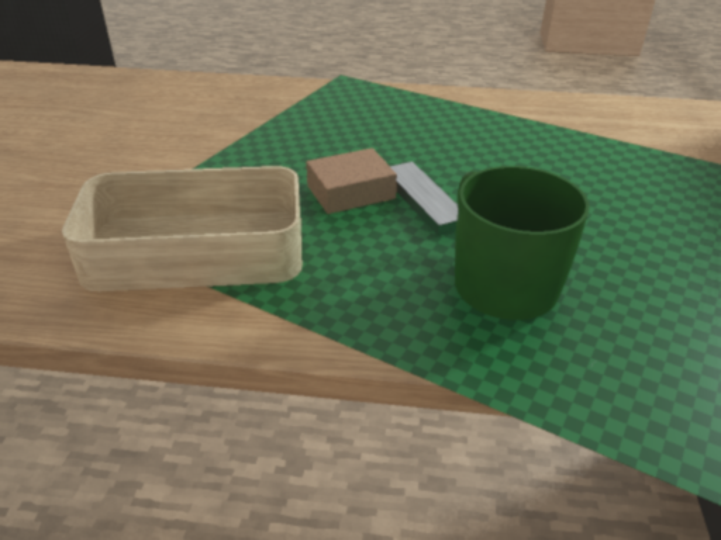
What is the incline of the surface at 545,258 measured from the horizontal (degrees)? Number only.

89

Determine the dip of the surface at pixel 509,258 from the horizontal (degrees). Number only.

89

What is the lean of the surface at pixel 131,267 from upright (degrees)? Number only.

0

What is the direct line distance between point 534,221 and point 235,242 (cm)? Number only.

25

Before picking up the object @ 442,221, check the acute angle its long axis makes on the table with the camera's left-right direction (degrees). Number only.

65

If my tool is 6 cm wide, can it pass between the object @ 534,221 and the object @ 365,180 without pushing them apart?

yep

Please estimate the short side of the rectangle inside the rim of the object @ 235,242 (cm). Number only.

10

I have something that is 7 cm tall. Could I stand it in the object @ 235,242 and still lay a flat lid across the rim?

nope

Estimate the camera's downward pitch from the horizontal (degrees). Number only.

39

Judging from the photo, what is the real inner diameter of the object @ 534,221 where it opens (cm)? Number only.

9

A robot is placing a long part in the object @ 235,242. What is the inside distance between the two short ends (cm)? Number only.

18

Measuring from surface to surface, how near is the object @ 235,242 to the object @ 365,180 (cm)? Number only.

3

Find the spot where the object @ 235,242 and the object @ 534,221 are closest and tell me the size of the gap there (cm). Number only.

13

